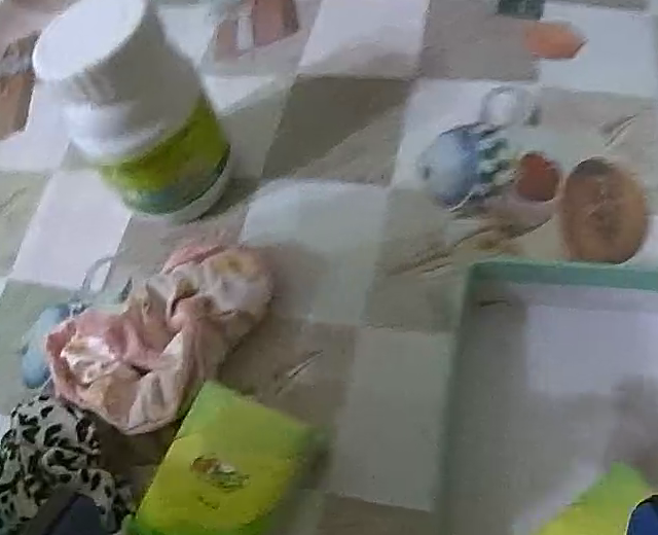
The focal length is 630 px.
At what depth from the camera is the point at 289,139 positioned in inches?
11.76

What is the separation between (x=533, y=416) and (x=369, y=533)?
2.81 inches

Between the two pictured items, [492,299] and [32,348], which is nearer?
[492,299]

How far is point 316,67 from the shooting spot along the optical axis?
31.9 centimetres

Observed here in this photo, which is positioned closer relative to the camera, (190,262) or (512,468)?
(512,468)

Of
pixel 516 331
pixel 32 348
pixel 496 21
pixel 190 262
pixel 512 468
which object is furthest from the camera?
pixel 496 21

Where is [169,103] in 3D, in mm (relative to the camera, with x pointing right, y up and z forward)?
(-61, 63, 232)

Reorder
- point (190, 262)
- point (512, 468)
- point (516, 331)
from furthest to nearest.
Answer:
point (190, 262) → point (516, 331) → point (512, 468)

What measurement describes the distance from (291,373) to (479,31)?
0.662 feet

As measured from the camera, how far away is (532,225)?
0.825ft

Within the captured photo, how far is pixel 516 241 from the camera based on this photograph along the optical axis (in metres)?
0.249

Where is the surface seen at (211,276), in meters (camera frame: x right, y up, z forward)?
(-0.046, -0.003, 0.242)

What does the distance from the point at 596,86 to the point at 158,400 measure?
0.242 metres

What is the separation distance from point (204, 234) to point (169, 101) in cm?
7.1

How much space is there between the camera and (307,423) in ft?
0.759

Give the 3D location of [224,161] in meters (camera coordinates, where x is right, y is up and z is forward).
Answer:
(-0.046, 0.047, 0.276)

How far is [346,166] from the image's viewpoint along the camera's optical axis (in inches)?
11.21

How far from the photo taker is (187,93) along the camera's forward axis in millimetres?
240

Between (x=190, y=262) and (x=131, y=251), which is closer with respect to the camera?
(x=190, y=262)

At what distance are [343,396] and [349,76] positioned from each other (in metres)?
0.165

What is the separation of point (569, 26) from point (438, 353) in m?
0.194

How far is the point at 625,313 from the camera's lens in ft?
0.727

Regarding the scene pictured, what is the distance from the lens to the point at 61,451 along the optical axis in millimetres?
214
